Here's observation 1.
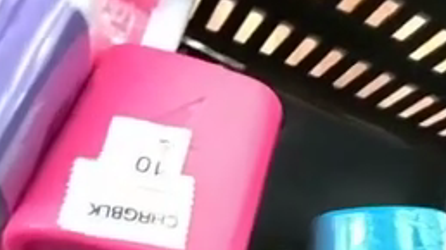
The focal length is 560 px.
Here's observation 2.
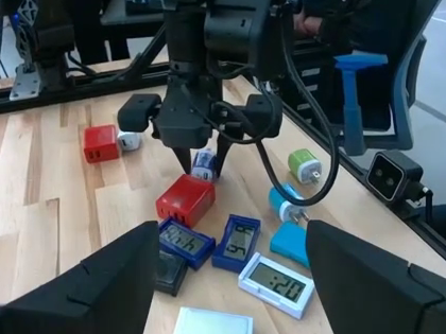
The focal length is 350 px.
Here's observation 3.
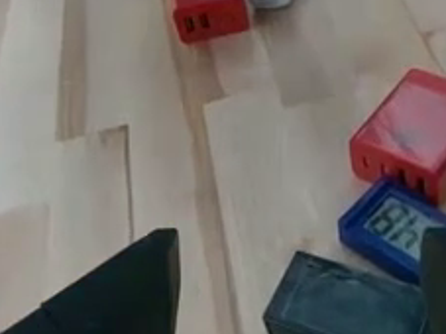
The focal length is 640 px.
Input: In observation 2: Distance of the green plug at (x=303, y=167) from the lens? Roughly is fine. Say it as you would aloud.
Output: Forty-two centimetres
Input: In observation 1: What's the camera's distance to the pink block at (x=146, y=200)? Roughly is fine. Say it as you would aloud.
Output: Eight centimetres
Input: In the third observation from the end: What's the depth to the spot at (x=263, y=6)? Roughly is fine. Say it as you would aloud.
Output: Twelve centimetres
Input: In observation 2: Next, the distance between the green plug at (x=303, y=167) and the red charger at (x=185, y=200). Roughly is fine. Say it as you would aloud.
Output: Fifteen centimetres
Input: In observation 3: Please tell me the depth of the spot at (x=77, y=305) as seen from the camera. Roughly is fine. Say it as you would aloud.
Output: Eight centimetres
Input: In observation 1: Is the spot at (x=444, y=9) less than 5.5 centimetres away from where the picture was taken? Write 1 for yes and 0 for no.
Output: 0
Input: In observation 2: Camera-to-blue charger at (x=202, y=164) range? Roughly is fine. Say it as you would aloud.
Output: Forty-four centimetres
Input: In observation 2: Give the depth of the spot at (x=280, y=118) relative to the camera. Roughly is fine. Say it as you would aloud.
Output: Thirty-eight centimetres
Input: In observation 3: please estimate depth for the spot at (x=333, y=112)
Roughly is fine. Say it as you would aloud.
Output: Thirty-four centimetres
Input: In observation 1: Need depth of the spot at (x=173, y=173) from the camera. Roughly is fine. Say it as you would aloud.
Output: Eight centimetres
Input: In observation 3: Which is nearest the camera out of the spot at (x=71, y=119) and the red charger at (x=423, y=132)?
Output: The red charger at (x=423, y=132)
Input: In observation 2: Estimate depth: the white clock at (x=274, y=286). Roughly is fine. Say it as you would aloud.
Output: Thirty-one centimetres
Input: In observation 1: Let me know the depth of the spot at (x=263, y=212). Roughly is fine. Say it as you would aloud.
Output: Fifteen centimetres
